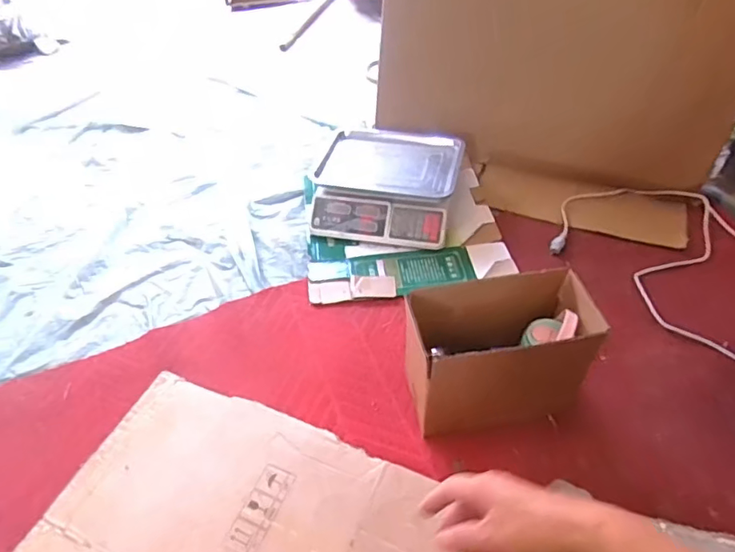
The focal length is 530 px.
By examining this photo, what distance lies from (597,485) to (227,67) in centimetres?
204.4

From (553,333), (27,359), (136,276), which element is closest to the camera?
(553,333)

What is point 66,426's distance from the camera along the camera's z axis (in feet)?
3.119

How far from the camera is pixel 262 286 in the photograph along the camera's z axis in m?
1.191

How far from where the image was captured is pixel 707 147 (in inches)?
47.79

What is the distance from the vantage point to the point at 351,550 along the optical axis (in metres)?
0.784

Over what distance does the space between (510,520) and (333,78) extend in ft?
6.008

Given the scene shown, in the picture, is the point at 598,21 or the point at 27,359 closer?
the point at 27,359

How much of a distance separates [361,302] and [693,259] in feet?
2.482

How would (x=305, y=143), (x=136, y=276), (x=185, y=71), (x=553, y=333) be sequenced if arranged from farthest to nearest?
(x=185, y=71), (x=305, y=143), (x=136, y=276), (x=553, y=333)

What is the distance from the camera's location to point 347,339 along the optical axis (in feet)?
3.522

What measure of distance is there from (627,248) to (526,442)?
1.801ft

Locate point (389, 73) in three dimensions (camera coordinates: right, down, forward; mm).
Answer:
(59, -571, 1491)

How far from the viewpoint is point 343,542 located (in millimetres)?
792

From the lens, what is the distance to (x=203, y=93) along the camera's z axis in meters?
1.996

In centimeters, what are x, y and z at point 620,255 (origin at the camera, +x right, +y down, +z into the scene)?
(56.0, -4.6, 119.3)

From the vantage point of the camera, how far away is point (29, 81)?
6.953 ft

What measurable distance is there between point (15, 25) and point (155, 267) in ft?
5.425

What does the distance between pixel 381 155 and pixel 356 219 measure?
0.660ft

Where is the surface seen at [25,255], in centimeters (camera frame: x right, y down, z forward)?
(-87.3, -5.2, 131.9)

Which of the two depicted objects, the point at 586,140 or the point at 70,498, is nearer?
the point at 70,498

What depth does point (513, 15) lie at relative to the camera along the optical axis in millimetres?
1380
